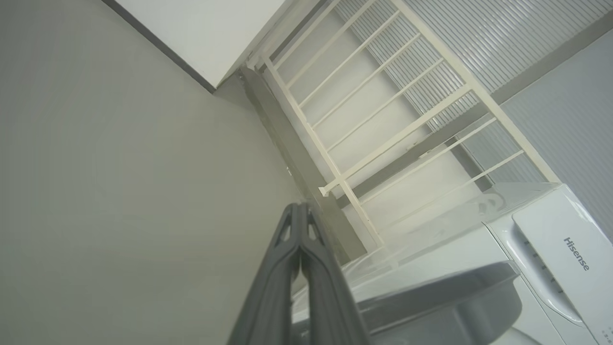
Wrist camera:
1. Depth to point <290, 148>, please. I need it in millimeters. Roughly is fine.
1317 mm
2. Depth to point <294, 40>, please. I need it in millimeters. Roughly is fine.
1315 mm
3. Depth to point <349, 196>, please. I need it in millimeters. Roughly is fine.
1192 mm
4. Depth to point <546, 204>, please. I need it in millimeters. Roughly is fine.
319 mm
